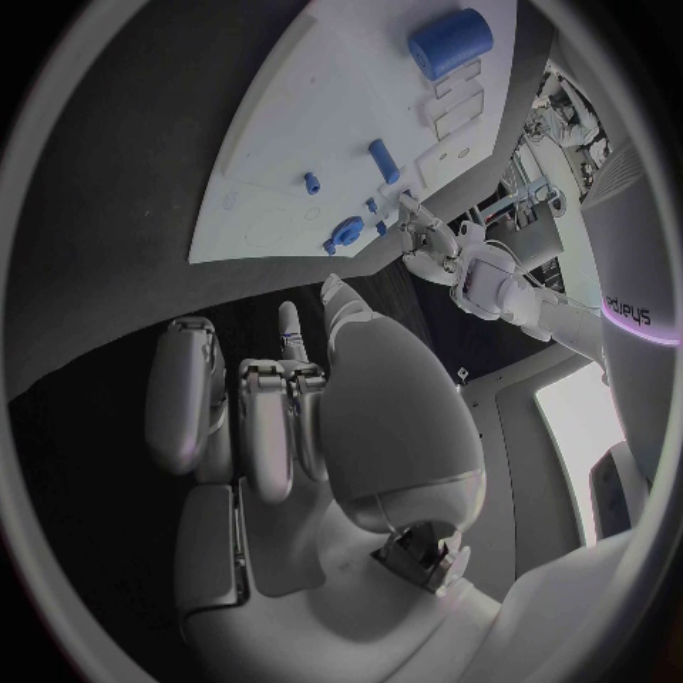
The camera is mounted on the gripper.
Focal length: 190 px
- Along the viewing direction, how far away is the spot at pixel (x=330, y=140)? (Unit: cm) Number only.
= 12.6
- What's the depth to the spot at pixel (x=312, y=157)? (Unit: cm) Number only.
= 13.5
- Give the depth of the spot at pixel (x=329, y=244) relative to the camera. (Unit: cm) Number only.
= 32.5
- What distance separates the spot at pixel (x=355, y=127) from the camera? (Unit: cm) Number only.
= 12.2
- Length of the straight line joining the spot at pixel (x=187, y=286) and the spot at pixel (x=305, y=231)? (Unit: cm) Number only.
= 18.1
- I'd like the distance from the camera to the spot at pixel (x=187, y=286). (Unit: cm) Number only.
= 21.2
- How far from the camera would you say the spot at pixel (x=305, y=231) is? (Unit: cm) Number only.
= 26.3
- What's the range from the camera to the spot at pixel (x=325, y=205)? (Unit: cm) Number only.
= 23.0
